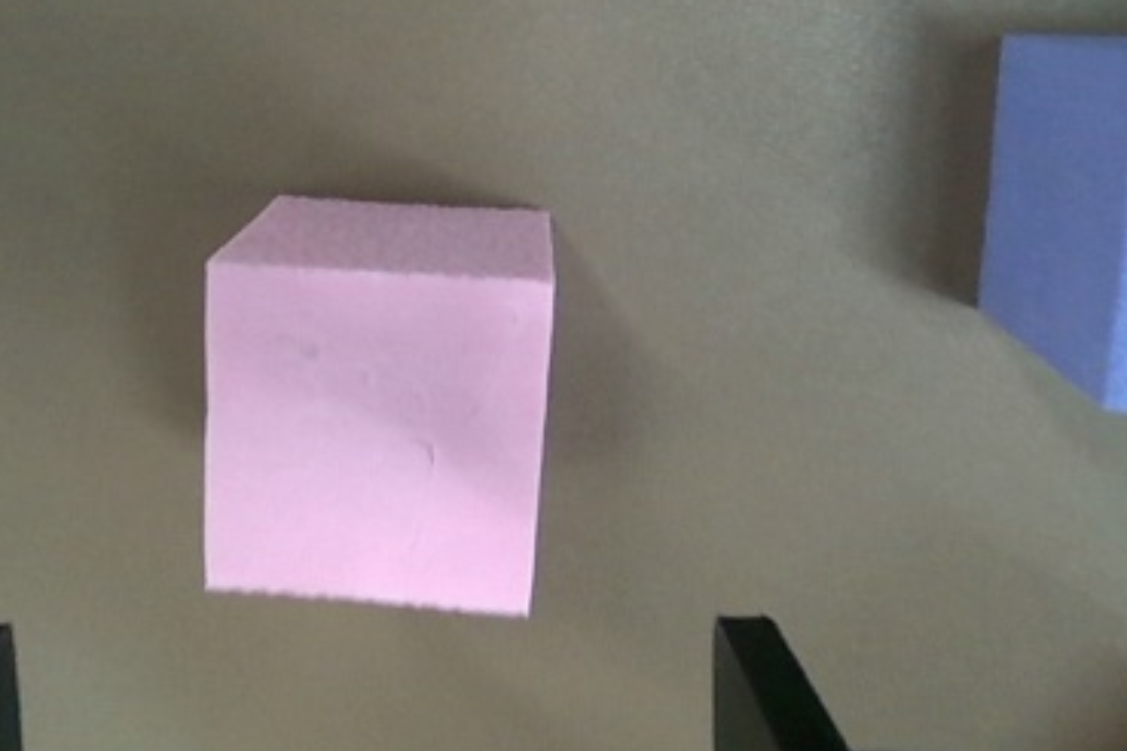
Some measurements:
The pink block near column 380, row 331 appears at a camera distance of 7.7 inches.
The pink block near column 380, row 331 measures 2.2 inches across.
